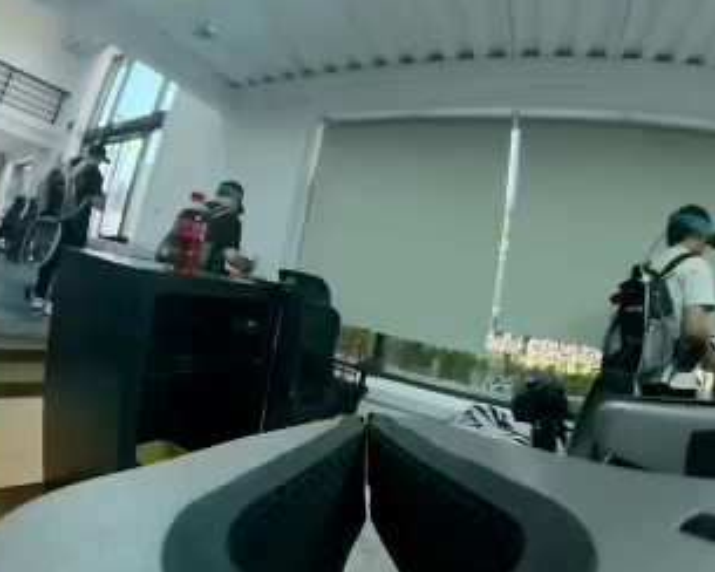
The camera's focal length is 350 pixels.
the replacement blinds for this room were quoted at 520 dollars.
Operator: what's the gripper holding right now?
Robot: nothing, it's empty
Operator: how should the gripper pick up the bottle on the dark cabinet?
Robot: grip it gently around the middle and keep it upright
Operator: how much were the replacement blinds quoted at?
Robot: 520 dollars
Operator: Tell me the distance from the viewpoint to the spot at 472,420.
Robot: 1.92m
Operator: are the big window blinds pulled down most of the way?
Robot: yes, mostly down
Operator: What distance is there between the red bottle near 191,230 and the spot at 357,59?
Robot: 2.60m
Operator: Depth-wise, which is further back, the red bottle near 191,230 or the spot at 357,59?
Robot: the spot at 357,59
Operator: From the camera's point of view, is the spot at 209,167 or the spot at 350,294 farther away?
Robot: the spot at 209,167
